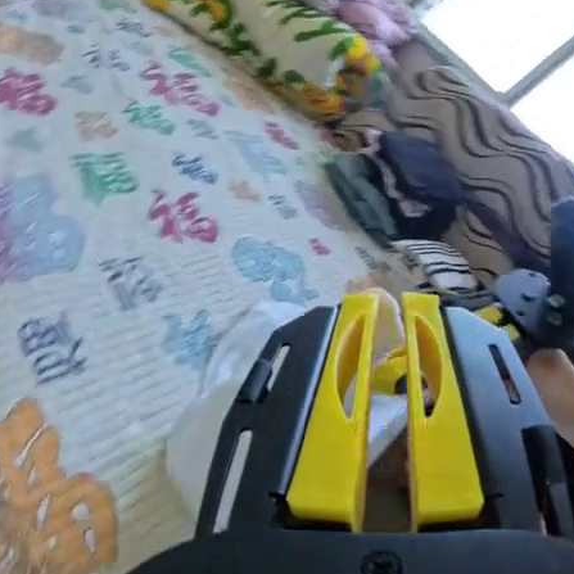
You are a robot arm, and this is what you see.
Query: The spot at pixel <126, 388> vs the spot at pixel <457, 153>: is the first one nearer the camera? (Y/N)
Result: Y.
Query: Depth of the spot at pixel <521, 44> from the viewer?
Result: It's about 120.3 centimetres away.
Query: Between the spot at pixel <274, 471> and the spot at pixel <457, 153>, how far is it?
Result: Close to 122.0 centimetres.
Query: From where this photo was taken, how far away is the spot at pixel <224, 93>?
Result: Estimated at 91.8 centimetres.
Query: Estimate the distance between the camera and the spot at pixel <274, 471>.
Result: It's about 6.9 centimetres away.
